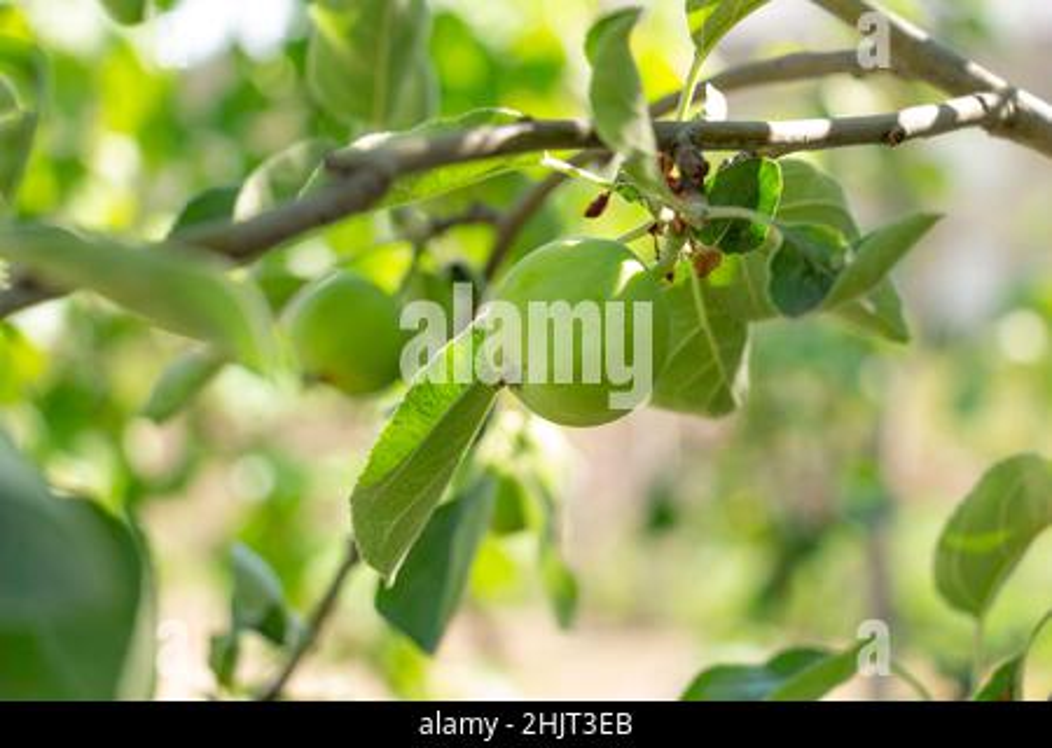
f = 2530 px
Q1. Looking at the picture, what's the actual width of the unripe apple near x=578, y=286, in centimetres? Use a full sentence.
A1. The width of the unripe apple near x=578, y=286 is 4.0 centimetres.

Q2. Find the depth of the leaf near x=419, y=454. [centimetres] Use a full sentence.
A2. The distance from the camera to the leaf near x=419, y=454 is 54.6 centimetres.

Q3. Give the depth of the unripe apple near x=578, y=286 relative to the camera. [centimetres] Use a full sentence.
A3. In camera coordinates, the unripe apple near x=578, y=286 has a depth of 53.9 centimetres.

